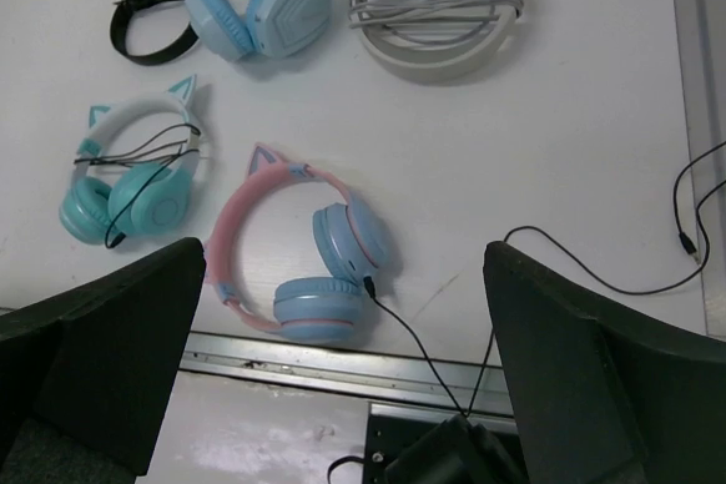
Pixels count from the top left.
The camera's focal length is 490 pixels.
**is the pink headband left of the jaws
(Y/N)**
Y.

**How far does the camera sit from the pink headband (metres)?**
0.559

